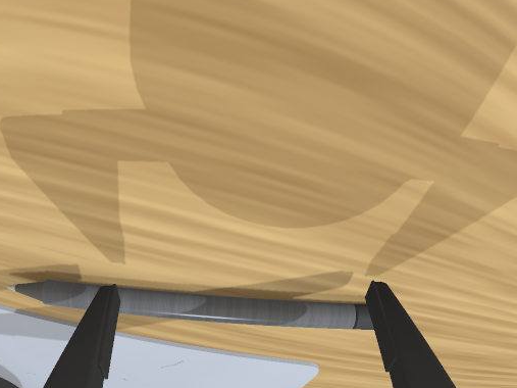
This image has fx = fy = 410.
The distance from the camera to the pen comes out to 13.6 cm.
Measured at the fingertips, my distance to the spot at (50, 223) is 6.4 cm.
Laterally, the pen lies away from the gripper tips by 1.2 cm to the left.
